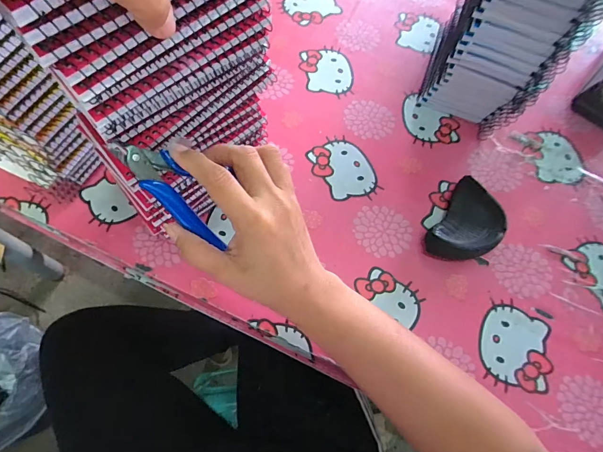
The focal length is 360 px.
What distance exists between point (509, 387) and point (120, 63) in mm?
435

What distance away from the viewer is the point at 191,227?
0.818ft

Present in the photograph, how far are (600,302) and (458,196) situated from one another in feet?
0.638

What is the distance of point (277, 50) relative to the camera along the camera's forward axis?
0.508 meters

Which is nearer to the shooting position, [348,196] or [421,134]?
[348,196]

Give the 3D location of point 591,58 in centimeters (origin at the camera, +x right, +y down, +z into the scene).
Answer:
(44.0, -25.5, 56.7)

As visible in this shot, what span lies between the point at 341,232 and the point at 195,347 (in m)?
0.422

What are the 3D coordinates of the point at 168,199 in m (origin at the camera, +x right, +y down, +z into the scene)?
(-0.093, -0.018, 0.243)

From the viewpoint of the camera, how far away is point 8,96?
283mm

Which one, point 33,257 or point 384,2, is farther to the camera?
point 33,257

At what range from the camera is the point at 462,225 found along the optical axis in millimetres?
422

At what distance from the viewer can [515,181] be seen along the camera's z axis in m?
0.462

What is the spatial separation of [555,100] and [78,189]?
63.7cm

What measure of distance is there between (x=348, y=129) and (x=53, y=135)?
333mm

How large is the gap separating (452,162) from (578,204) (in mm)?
157

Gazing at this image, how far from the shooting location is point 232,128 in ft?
1.022

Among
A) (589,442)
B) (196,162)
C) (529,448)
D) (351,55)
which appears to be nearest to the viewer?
(196,162)

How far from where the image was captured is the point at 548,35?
357 millimetres

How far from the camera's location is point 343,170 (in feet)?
1.458

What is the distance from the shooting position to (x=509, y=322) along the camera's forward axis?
1.275 feet

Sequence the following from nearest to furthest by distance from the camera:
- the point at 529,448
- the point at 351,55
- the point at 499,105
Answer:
the point at 529,448, the point at 499,105, the point at 351,55

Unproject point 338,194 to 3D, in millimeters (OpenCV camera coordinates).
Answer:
(44, -39, 433)

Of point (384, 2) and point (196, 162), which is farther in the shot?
point (384, 2)
